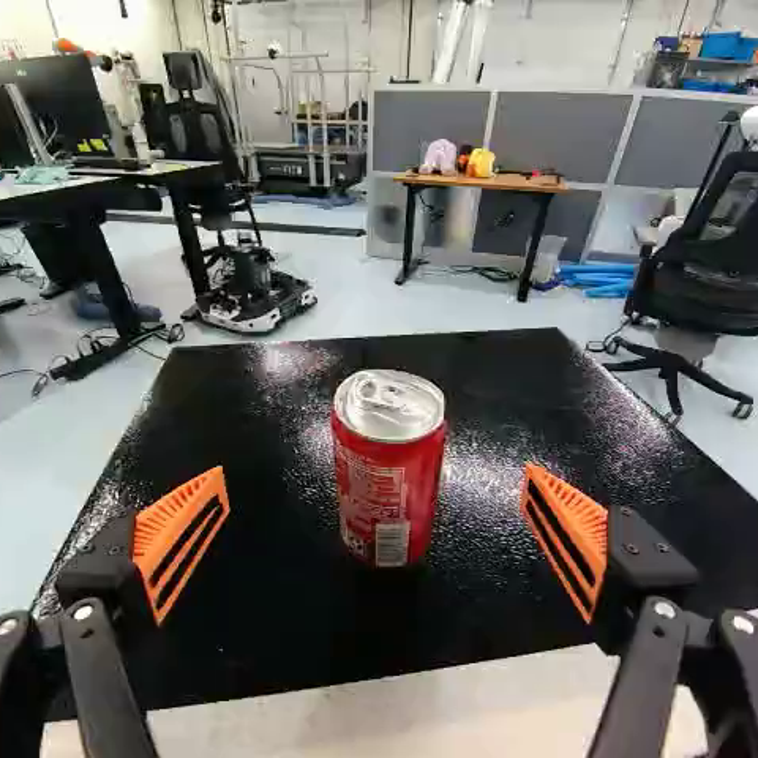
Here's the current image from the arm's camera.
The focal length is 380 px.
From the image, the width of the drink can at pixel <387, 482> is estimated at 0.052 m.
In real life, the drink can at pixel <387, 482> is about 0.111 m long.
